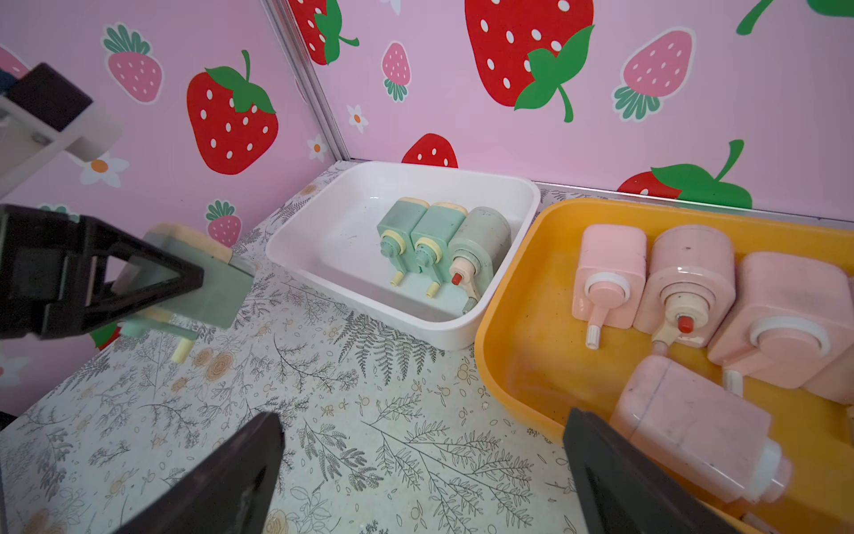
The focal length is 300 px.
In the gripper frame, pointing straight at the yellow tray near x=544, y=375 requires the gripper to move down.
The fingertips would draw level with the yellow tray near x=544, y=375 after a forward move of 16 cm.
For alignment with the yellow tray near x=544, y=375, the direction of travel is right.
